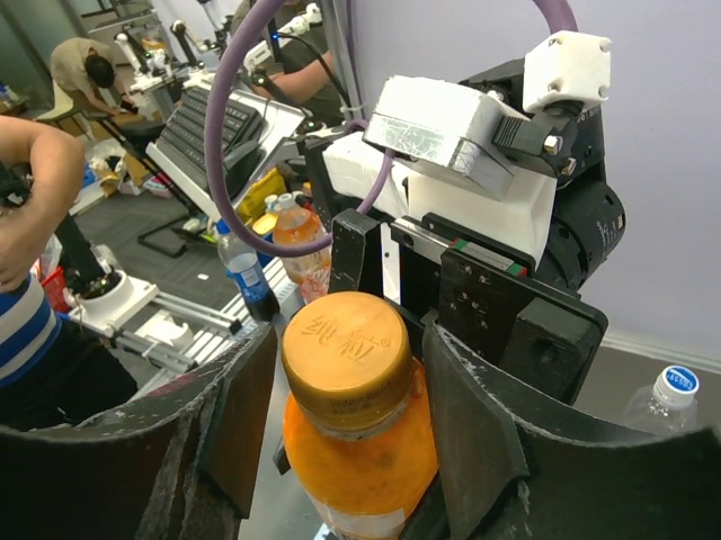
How much distance separates the camera from the white cap located at (671, 389)? About 40 cm from the camera.
How much distance separates the camera from the surface at (252, 467)? About 11 cm from the camera.
How much distance separates the camera from the surface at (100, 23)? About 388 cm from the camera.
